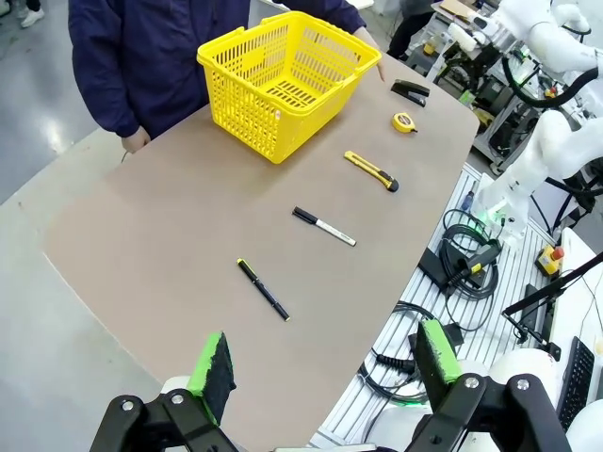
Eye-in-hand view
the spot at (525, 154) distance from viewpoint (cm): 83.6
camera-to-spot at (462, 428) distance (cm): 7.1
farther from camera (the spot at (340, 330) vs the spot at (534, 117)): spot at (534, 117)
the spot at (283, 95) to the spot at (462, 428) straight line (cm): 85.1
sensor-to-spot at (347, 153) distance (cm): 76.7
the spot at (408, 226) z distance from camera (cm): 71.5
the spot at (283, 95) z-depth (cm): 82.3
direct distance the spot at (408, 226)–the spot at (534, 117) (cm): 230.6
